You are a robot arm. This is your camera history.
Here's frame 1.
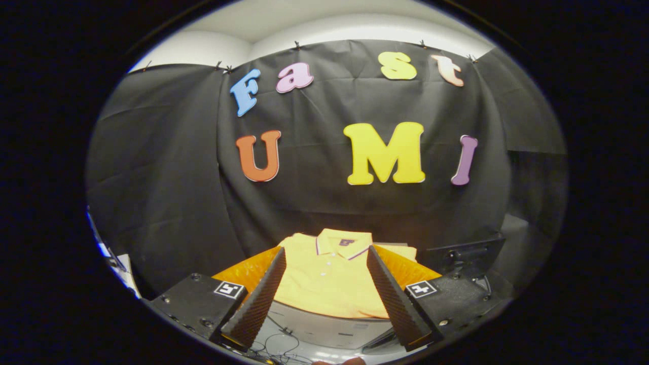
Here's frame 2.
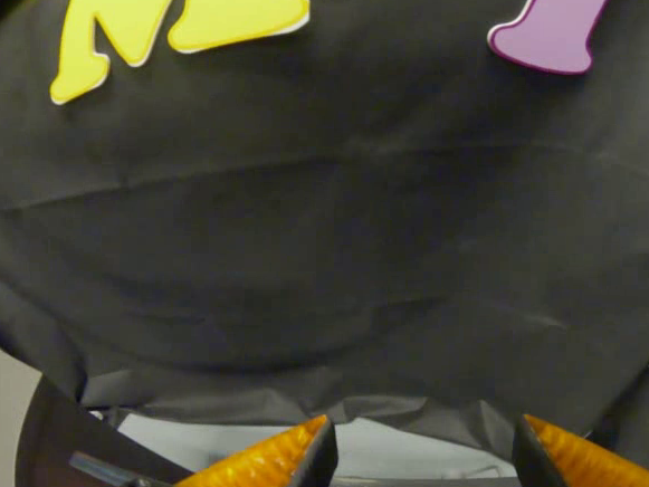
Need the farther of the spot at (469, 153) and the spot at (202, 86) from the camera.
the spot at (469, 153)
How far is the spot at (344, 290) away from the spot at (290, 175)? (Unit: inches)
9.3 inches
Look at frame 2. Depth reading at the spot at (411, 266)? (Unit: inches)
20.5 inches
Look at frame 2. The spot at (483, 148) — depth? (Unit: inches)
15.1 inches
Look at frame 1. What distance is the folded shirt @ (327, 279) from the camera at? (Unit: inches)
11.5 inches
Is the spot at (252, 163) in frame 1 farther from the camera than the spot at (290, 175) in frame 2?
yes
